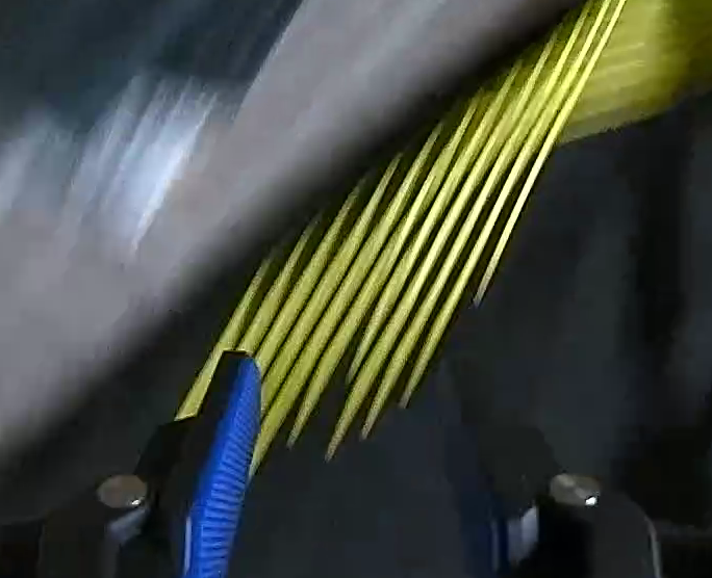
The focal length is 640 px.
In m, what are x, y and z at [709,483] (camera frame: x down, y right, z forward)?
(0.076, 0.130, 0.205)

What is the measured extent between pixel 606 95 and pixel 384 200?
104mm

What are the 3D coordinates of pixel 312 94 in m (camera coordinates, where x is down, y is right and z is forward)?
(-0.090, -0.020, 0.288)

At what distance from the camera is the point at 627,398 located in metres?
0.222

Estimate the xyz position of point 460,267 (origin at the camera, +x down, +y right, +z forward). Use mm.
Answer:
(-8, 40, 244)

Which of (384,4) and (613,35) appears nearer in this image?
(613,35)

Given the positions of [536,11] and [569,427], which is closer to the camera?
[569,427]

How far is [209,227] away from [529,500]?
8.71 inches

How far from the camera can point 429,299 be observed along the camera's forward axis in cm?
24.3

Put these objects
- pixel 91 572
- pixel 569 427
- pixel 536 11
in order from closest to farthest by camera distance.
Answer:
pixel 91 572 → pixel 569 427 → pixel 536 11

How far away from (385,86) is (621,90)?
107mm

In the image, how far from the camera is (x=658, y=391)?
22.0cm

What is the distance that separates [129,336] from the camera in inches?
10.58

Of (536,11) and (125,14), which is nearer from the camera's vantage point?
(125,14)

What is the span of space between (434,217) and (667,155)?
0.104m

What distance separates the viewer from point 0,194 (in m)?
0.297

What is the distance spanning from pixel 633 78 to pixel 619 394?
0.430ft

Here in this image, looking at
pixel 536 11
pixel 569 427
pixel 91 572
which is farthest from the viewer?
pixel 536 11

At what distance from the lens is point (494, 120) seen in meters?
0.249

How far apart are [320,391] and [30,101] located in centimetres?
16.8

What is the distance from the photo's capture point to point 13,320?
0.921ft

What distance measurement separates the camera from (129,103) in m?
0.249

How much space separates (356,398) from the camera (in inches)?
9.38
